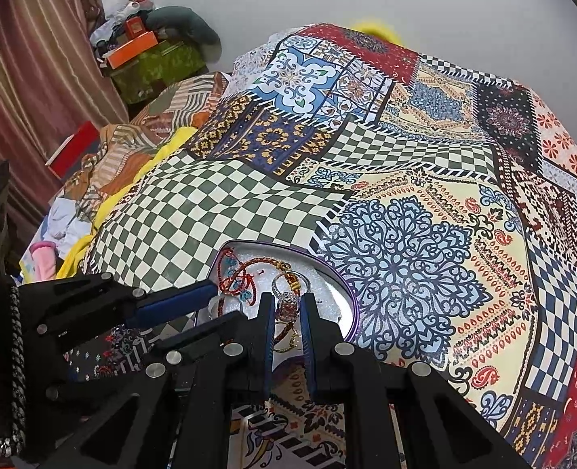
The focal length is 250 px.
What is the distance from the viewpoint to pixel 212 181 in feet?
0.794

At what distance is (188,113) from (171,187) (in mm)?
614

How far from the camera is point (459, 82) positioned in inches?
14.95

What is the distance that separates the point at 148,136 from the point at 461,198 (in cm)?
88.2

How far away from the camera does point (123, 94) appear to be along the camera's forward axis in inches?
45.77

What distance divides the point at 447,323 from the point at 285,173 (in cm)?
21.0

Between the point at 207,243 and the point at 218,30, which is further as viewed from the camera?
the point at 218,30

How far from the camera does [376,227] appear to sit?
0.176m

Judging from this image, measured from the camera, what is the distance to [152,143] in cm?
70.3

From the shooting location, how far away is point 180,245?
20.8 cm

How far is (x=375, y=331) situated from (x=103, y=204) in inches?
16.82

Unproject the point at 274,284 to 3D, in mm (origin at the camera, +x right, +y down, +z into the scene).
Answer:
(-9, 31, 154)

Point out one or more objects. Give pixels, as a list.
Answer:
- red-stone ring (287, 307)

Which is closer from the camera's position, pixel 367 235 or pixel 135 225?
pixel 367 235

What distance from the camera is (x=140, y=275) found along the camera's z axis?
194 millimetres

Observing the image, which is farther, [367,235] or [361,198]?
[361,198]

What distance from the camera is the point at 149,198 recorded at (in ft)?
0.792

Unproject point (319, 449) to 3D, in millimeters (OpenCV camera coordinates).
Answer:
(17, 113, 95)
